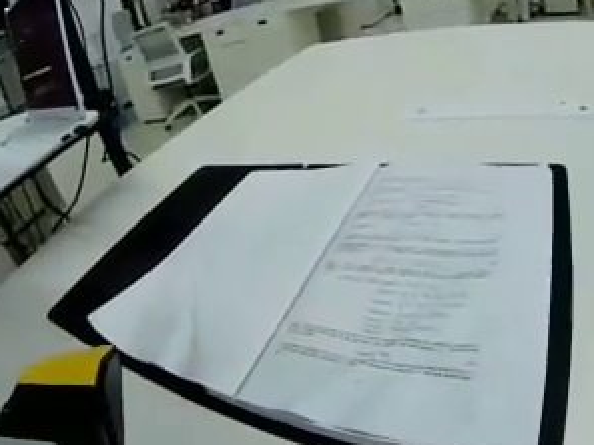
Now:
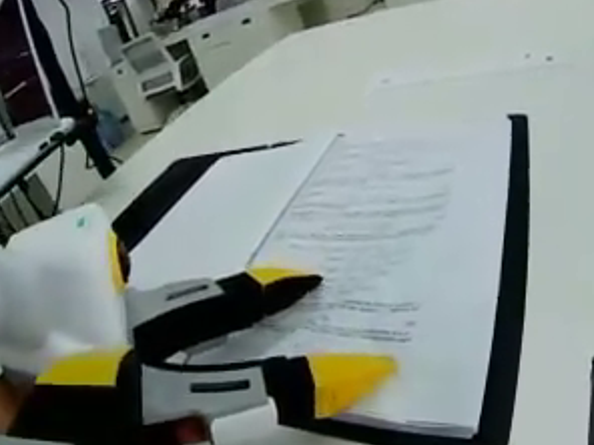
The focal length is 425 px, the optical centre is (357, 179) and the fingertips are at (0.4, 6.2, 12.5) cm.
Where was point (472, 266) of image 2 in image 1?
[524, 314]
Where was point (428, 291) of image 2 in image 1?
[484, 334]
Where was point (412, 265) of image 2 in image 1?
[468, 308]
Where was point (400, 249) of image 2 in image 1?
[454, 291]
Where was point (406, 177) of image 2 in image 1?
[454, 218]
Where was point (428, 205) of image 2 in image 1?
[479, 249]
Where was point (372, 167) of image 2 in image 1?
[418, 203]
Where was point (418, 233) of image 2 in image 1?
[471, 277]
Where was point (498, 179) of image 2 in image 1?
[543, 229]
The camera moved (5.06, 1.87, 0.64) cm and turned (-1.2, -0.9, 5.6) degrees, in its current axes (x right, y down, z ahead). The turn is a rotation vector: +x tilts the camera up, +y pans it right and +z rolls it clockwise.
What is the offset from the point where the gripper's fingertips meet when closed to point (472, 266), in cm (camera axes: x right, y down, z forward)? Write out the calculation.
Match in image 1: (524, 314)
Lens distortion: too large to triangulate
Depth by eye ≈ 24.0 cm
Right of the camera ≈ 6.8 cm
Down from the camera ≈ 5.2 cm
From the fingertips = (right, down, depth) - fingertips = (6.8, 5.2, 24.0) - (0.4, 6.2, 12.5) = (6.4, -1.0, 11.5) cm
Between the fingers? no
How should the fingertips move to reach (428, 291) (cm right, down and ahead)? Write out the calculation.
Match in image 1: (484, 334)
Lens distortion: too large to triangulate
Depth by eye ≈ 23.4 cm
Right of the camera ≈ 4.1 cm
Down from the camera ≈ 6.4 cm
From the fingertips = (right, down, depth) - fingertips = (4.1, 6.4, 23.4) - (0.4, 6.2, 12.5) = (3.7, 0.2, 10.9) cm
Between the fingers? no
